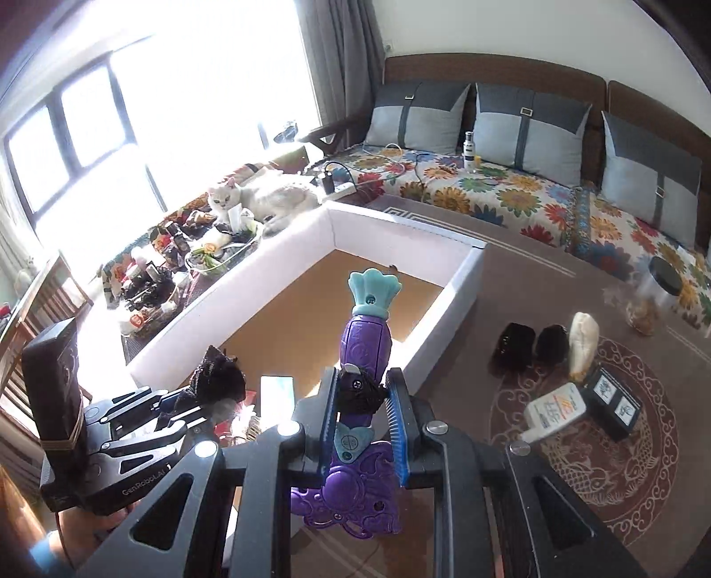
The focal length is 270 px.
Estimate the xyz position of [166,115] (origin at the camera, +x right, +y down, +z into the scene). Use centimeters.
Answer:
(-197.2, -193.0, 174.8)

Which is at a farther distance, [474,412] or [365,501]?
[474,412]

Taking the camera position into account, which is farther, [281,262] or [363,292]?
[281,262]

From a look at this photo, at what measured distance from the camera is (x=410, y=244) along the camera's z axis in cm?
42.3

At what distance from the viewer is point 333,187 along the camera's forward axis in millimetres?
877

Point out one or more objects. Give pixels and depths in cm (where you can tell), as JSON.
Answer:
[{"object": "brown patterned table mat", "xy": [621, 467]}, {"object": "flowered cover", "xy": [510, 191], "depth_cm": 81.2}]

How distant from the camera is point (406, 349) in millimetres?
253

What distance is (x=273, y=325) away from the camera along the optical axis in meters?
0.437

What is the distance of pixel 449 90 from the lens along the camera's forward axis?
3.376 feet

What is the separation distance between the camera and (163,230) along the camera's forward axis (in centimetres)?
95.6

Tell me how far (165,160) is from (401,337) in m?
3.078

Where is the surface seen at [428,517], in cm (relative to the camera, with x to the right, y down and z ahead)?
(7.2, 22.2, 21.7)

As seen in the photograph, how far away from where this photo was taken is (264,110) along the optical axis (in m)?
2.505

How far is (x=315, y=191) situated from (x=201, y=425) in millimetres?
886

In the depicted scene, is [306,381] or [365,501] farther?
[306,381]

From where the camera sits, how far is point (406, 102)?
3.793ft

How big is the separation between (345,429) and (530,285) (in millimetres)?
441

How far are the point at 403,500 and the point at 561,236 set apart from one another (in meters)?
0.814
